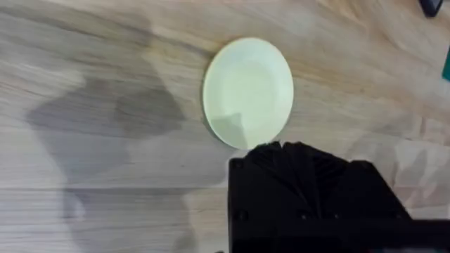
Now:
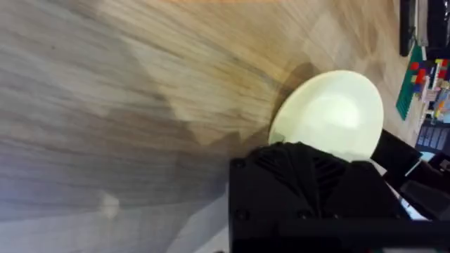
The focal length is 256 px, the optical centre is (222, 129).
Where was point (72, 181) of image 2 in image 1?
[43, 111]
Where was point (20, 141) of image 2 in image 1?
[13, 87]
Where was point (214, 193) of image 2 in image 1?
[158, 136]
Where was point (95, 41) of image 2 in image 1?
[46, 35]
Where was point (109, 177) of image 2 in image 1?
[66, 112]
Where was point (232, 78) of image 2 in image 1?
[157, 51]
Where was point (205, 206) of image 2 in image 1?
[151, 145]
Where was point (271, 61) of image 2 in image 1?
[198, 37]
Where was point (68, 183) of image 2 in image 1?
[41, 112]
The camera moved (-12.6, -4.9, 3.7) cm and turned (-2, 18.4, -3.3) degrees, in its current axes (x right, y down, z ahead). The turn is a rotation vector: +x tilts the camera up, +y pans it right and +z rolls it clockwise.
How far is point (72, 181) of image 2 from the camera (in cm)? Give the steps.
Match in image 1: (43, 111)
Lens distortion: small
Corrected for the turn = (43, 111) rotated by (2, -18.4, 3.3) degrees = (-121, 76)
Shift in x = -121 - 72 = -193 px
Pixels from centre = -121 - 222 = -343 px
Depth = (focal length * move right - pixels from centre * move ahead) / shift = (256 * (-12.6) - (-343) * 3.7) / (-193) = (-3225.6 - (-1269.1)) / (-193) = -1956.5 / (-193) = 10.1 cm
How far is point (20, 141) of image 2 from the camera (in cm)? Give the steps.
Match in image 1: (13, 87)
Lens distortion: small
Corrected for the turn = (13, 87) rotated by (2, -18.4, 3.3) degrees = (-180, 36)
Shift in x = -180 - 20 = -200 px
Pixels from centre = -180 - 222 = -402 px
Depth = (focal length * move right - pixels from centre * move ahead) / shift = (256 * (-12.6) - (-402) * 3.7) / (-200) = (-3225.6 - (-1487.4)) / (-200) = -1738.2 / (-200) = 8.7 cm
